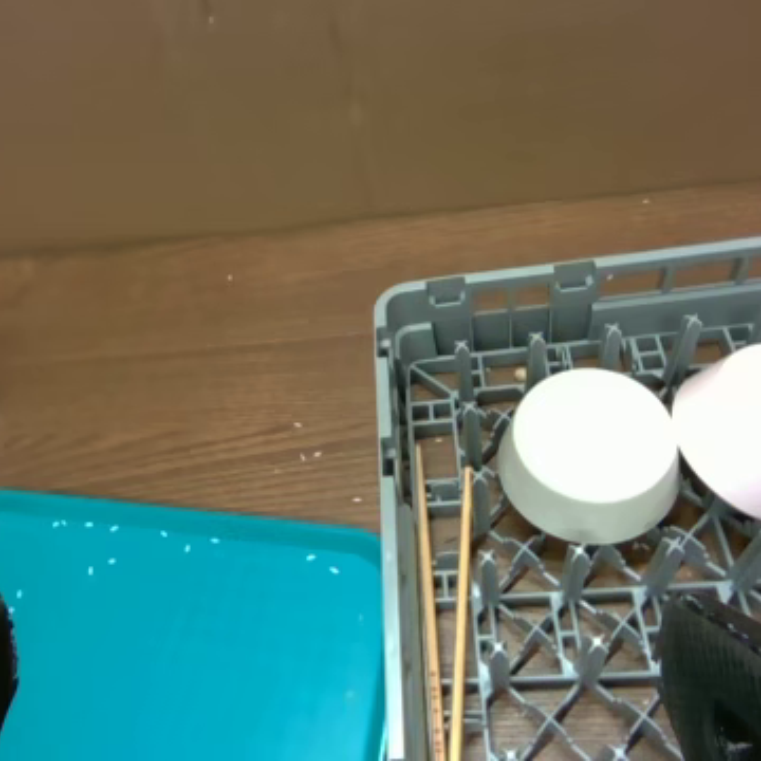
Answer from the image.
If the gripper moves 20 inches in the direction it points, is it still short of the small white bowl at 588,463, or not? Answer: No
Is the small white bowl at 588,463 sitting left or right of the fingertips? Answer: Right
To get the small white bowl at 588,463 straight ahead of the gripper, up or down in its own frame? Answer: Down
